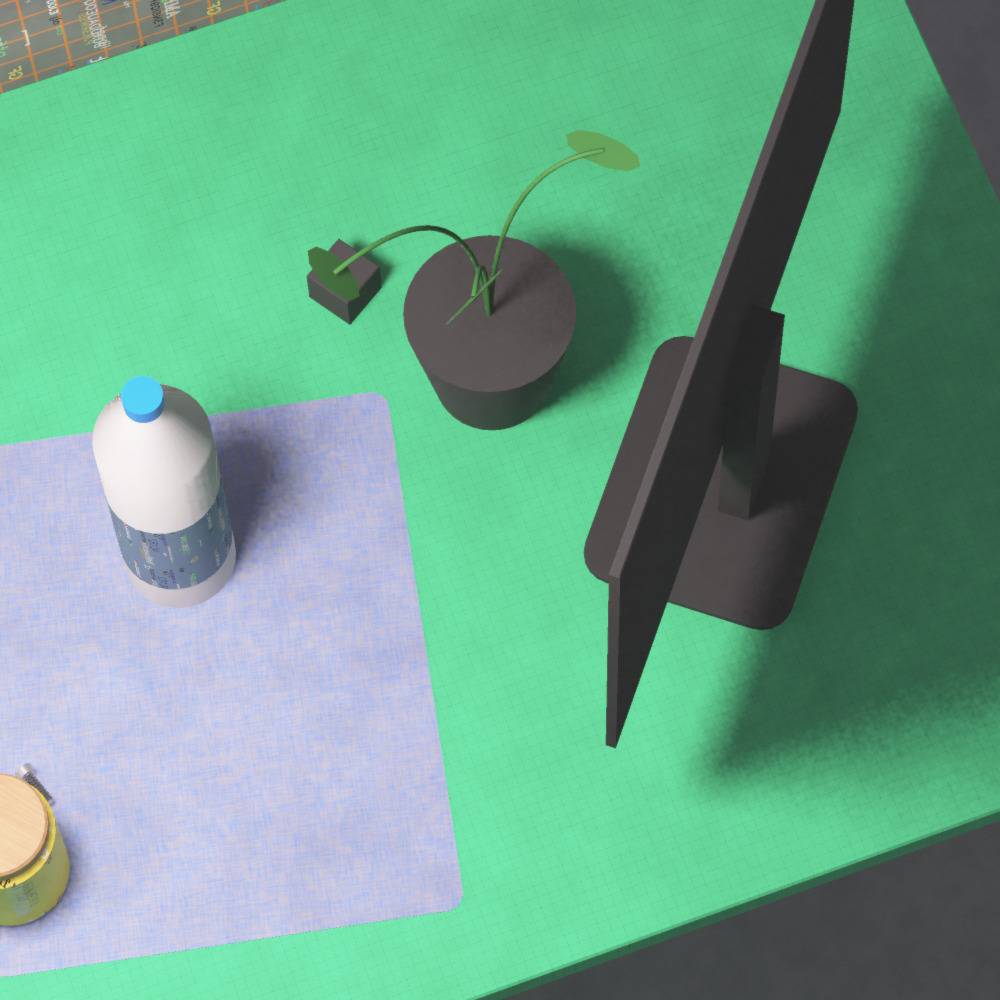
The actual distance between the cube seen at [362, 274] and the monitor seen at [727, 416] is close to 37 centimeters.
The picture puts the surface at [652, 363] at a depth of 332 centimeters.
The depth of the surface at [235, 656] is 324 centimeters.
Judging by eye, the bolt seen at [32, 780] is 320 centimeters from the camera.
